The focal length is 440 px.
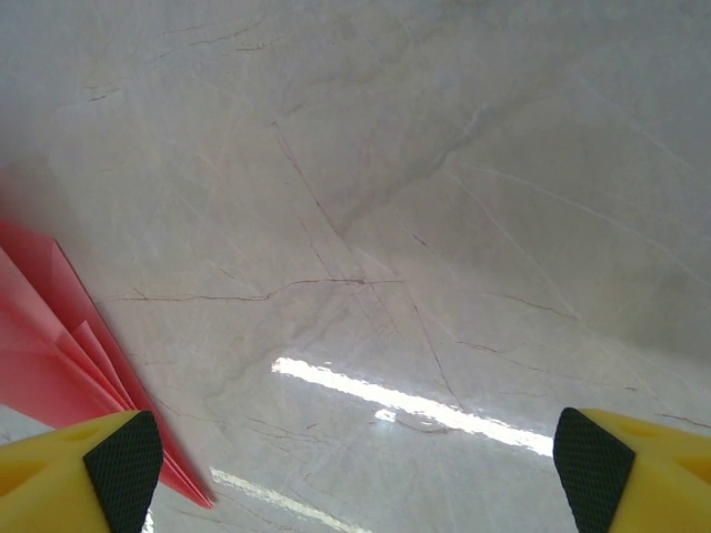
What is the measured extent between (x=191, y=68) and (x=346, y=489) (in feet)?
0.517

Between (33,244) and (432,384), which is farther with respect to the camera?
(33,244)

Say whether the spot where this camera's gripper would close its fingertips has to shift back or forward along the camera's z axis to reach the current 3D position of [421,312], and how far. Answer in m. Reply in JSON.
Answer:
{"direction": "forward", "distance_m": 0.040}

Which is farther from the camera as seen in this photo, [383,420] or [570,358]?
[383,420]

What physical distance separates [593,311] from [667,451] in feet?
0.162

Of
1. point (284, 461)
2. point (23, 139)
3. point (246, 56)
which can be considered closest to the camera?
point (246, 56)

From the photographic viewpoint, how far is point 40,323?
209 millimetres

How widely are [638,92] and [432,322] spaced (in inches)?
3.06

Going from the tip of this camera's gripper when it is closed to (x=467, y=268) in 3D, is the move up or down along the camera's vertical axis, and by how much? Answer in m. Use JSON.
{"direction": "up", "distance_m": 0.035}

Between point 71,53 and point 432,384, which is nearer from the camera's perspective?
point 432,384

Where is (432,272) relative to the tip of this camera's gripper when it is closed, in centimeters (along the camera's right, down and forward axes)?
(2.3, -3.4, 3.6)

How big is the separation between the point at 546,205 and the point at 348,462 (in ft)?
0.353

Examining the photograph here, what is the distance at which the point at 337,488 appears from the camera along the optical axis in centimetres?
15.8

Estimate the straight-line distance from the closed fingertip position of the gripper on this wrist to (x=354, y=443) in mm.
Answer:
64

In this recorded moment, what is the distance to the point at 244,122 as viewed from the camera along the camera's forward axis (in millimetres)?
144

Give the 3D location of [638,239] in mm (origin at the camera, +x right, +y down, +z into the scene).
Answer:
(71, -7, 107)

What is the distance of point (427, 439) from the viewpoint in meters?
0.140

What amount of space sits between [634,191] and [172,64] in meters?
0.148

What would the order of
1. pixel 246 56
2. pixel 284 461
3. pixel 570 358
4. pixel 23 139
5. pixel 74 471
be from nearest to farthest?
pixel 74 471 → pixel 570 358 → pixel 246 56 → pixel 284 461 → pixel 23 139

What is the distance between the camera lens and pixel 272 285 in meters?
0.152

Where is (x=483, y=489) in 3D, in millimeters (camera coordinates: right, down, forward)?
(42, 69, 136)

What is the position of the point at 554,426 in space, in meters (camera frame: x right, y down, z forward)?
(0.058, 0.045, 0.123)

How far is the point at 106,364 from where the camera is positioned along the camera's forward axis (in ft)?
0.639

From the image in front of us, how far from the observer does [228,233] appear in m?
0.155

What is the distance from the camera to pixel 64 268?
19.5cm

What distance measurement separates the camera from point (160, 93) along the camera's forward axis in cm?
15.5

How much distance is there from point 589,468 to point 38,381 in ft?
0.805
